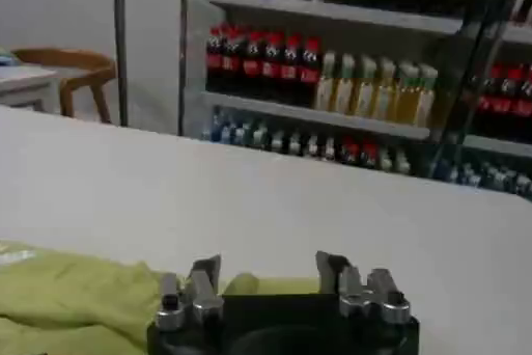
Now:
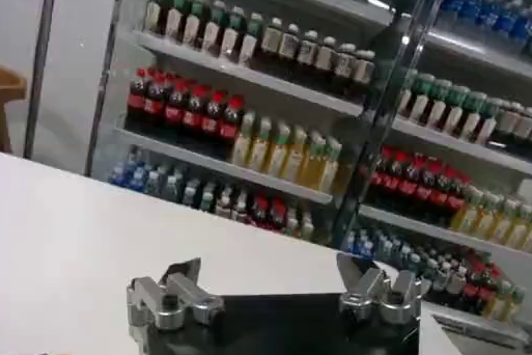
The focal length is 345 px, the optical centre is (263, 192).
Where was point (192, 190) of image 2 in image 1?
[278, 142]
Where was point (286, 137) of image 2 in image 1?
[372, 72]
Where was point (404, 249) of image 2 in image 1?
[521, 180]
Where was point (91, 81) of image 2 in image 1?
[169, 50]
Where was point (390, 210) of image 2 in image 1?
[501, 137]
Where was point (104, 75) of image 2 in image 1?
[182, 41]
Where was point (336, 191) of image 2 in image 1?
[434, 124]
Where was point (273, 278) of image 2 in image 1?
[388, 218]
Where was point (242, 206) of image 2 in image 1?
[330, 151]
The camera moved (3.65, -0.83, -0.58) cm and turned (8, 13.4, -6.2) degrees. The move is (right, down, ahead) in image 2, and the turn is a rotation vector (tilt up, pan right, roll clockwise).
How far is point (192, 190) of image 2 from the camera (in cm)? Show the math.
In image 1: (278, 142)
Lens distortion: small
With the camera's turn undone = (278, 142) rotated by (-8, -13.4, 6.2) degrees = (200, 188)
Shift in x = 200 − 192 = 8 px, too small to triangulate
Depth by eye ≈ 139.4 cm
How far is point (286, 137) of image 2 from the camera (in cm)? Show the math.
In image 1: (372, 72)
Lens distortion: small
With the camera's turn undone = (372, 72) rotated by (-8, -13.4, 6.2) degrees = (294, 135)
Shift in x = 294 − 286 = 8 px, too small to triangulate
Depth by eye ≈ 134.0 cm
